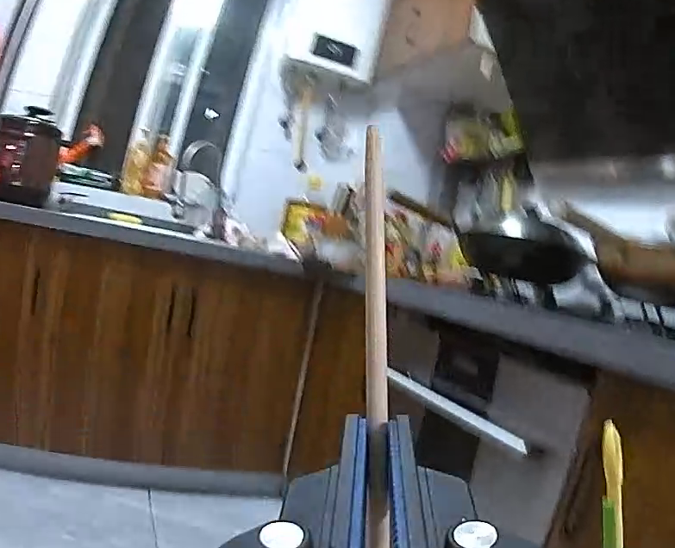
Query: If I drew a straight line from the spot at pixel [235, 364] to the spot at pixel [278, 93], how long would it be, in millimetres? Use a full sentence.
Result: The real-world distance between the spot at pixel [235, 364] and the spot at pixel [278, 93] is approximately 1128 millimetres.
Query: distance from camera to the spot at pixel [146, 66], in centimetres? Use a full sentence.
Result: The spot at pixel [146, 66] lies at roughly 199.1 centimetres from the camera.
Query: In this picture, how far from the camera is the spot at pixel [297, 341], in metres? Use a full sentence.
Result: From the lens, the spot at pixel [297, 341] is about 1.604 metres away.
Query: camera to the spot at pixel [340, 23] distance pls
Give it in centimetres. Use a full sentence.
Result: The depth of the spot at pixel [340, 23] is 195.9 centimetres.
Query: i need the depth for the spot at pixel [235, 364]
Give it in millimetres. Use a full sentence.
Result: The spot at pixel [235, 364] sits 1539 millimetres from the camera.
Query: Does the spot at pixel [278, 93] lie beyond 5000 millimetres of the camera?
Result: No.
